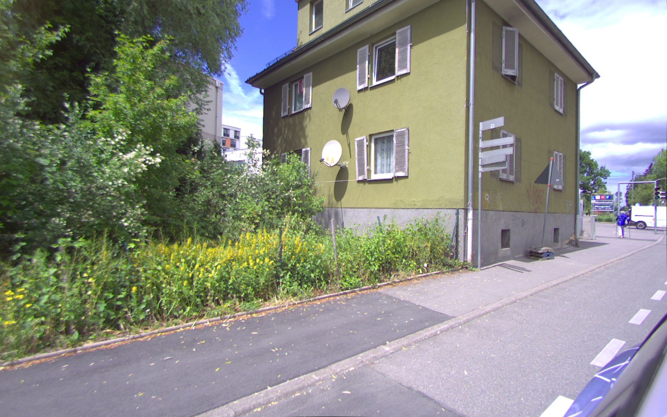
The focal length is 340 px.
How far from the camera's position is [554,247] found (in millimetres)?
12112

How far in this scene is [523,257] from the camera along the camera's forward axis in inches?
395

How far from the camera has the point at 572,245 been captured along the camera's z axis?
13.4 meters

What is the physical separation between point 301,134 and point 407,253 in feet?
24.9

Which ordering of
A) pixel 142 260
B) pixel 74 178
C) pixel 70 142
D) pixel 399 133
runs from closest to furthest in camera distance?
pixel 142 260, pixel 70 142, pixel 74 178, pixel 399 133

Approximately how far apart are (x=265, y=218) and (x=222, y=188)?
1.43m

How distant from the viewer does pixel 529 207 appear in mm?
10692

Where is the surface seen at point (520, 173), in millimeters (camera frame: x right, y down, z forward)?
(5662, -868, 10206)

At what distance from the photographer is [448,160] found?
854 cm

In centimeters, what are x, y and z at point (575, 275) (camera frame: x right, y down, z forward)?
(564, 157, 789)

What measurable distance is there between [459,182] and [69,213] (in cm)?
754

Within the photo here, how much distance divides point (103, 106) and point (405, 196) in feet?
23.3

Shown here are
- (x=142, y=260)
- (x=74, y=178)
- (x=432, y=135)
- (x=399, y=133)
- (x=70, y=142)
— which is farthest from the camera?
(x=399, y=133)

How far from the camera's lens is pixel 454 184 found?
8372mm

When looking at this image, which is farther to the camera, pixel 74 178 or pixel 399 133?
pixel 399 133

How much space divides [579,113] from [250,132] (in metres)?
13.5

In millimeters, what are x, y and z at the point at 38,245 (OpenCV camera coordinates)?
(-3649, 492, 4325)

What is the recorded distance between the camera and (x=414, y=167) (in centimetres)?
928

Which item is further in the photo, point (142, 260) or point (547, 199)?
point (547, 199)

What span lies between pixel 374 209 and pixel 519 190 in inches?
169

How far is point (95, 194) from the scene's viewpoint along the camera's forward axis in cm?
443

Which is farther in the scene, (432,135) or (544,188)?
(544,188)

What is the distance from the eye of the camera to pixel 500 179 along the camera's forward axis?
9332 mm
